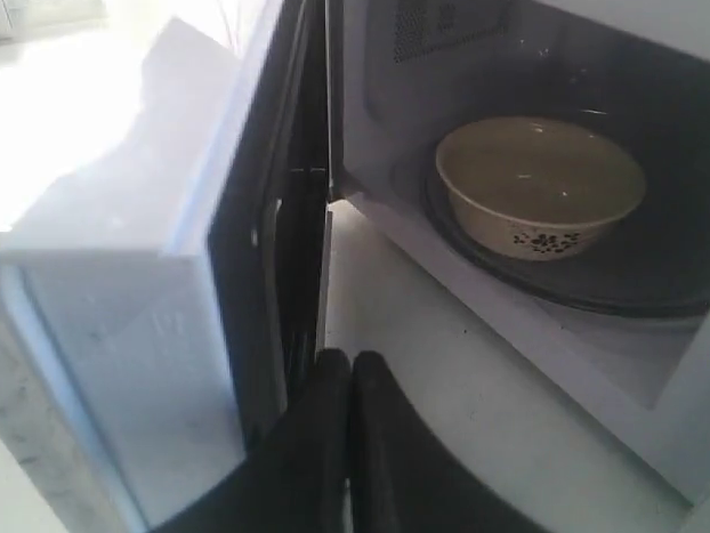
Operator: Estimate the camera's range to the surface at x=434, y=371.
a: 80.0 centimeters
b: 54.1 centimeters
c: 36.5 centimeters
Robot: c: 36.5 centimeters
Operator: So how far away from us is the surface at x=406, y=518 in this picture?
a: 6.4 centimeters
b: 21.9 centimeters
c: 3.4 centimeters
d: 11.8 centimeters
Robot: a: 6.4 centimeters
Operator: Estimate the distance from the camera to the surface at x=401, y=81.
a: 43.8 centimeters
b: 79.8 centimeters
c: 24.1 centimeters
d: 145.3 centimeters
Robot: a: 43.8 centimeters
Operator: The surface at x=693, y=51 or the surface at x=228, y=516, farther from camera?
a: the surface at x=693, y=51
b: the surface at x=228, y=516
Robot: a: the surface at x=693, y=51
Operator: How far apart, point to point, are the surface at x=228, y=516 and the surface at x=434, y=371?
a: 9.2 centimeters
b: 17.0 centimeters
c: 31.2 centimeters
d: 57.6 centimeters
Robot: c: 31.2 centimeters
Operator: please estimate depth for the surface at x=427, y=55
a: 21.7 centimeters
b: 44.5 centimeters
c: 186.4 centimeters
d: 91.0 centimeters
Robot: b: 44.5 centimeters
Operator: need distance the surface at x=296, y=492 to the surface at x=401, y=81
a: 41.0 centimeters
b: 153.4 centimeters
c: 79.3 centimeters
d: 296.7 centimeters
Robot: a: 41.0 centimeters
